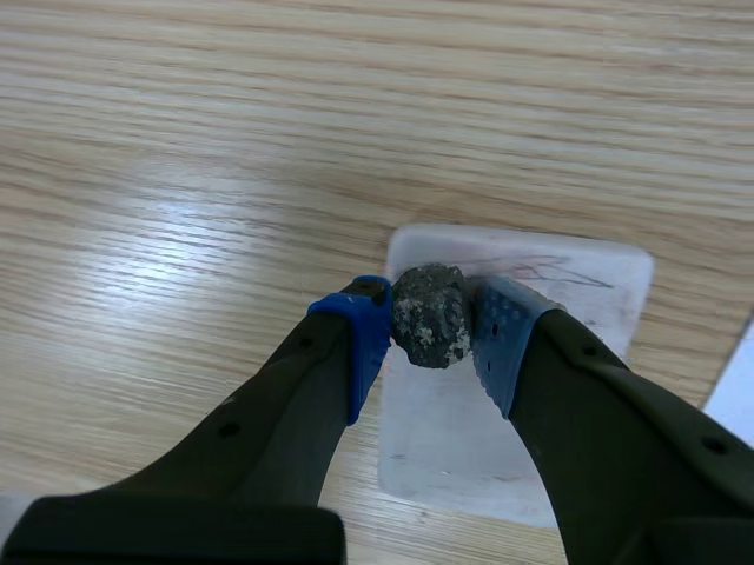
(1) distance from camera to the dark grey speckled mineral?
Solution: 0.127m
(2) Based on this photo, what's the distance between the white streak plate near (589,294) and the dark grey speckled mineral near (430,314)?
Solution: 0.041m
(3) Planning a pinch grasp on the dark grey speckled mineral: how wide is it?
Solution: 0.022m
